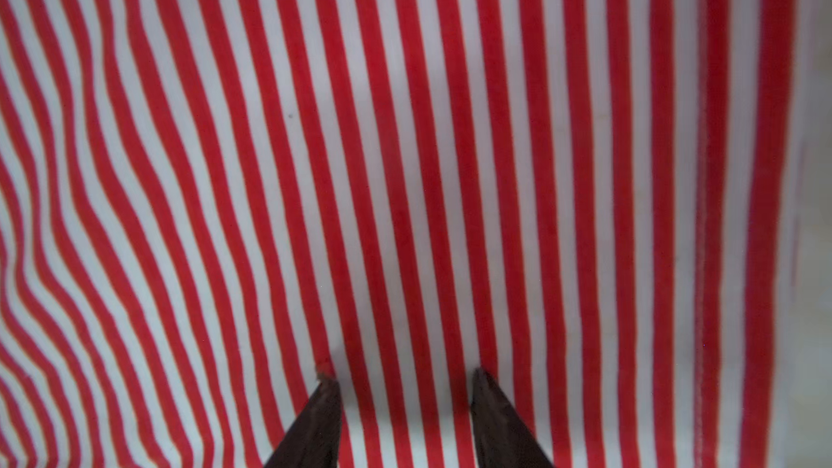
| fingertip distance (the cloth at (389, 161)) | 6.3 centimeters |
